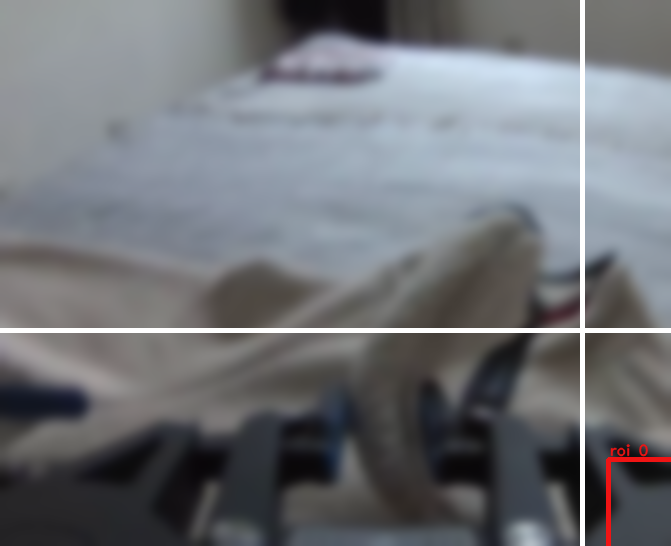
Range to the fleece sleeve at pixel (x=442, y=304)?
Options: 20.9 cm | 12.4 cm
12.4 cm
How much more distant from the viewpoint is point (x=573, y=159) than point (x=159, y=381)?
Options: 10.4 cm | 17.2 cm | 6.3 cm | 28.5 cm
28.5 cm
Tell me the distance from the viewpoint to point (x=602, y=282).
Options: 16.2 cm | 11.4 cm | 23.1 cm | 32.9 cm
32.9 cm
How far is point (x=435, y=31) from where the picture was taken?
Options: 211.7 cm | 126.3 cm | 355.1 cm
211.7 cm
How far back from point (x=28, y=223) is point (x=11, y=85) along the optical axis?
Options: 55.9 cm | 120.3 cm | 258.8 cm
55.9 cm
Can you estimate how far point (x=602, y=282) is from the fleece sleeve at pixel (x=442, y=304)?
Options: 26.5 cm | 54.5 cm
26.5 cm
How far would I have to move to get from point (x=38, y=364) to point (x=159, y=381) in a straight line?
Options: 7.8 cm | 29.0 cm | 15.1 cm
15.1 cm
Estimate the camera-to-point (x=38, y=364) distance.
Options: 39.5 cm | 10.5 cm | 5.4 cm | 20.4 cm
39.5 cm
